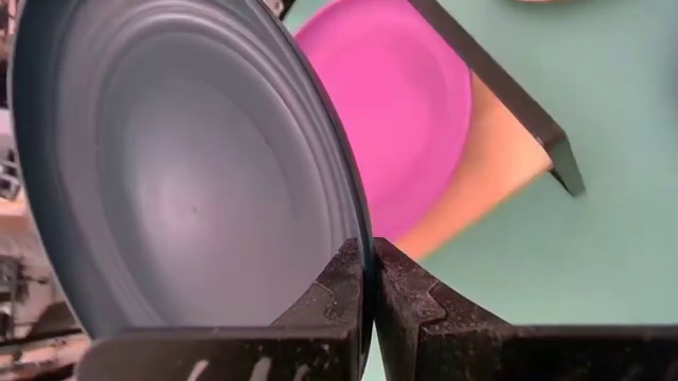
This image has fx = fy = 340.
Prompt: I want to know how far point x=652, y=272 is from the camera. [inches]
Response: 10.2 in

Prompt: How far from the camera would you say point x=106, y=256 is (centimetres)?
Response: 17.7 cm

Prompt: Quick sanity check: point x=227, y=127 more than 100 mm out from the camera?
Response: Yes

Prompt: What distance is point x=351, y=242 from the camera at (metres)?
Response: 0.098 m

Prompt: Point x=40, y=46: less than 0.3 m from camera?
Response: Yes

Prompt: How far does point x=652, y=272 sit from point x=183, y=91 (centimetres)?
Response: 34.1 cm

